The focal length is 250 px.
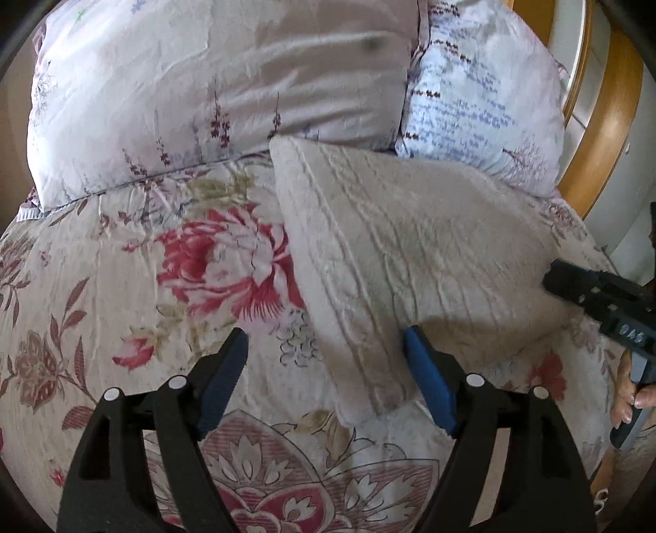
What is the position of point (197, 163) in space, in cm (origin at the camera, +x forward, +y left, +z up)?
(22.9, 13.9, 11.2)

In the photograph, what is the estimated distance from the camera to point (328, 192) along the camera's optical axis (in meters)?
0.142

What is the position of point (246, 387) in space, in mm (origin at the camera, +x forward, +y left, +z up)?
(116, 41, -62)

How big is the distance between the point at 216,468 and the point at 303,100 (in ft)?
0.964

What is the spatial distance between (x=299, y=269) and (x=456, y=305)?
8.4cm

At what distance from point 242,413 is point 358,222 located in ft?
0.375

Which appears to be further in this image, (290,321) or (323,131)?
(323,131)

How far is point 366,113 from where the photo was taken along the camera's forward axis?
243 millimetres

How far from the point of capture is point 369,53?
0.200 metres

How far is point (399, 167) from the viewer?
179 millimetres

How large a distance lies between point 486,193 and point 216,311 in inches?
9.78

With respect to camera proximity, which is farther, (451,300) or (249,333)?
(249,333)

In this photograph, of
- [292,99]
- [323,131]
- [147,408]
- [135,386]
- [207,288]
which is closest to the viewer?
[147,408]

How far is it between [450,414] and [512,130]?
1.295 feet

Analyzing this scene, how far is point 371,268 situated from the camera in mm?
117

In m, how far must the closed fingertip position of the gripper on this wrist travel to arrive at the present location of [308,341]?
0.013

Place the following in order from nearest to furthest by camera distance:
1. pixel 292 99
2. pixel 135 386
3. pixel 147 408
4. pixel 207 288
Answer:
pixel 147 408
pixel 135 386
pixel 207 288
pixel 292 99

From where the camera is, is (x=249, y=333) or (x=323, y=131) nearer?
(x=249, y=333)

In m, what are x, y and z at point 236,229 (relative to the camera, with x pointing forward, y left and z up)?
(0.188, 0.071, 0.030)

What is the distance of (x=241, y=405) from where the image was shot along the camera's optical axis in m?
0.110

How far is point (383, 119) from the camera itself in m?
0.260

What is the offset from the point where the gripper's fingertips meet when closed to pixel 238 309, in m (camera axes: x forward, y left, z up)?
(0.015, 0.054, 0.010)

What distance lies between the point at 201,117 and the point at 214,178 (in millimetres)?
66

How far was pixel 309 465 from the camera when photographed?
0.308 feet

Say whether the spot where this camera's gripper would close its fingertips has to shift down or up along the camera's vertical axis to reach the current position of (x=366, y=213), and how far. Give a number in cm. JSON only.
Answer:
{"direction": "up", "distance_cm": 6.4}

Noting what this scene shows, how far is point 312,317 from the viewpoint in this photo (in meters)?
0.119

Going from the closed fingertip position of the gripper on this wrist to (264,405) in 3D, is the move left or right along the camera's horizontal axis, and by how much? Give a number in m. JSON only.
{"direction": "left", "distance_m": 0.031}
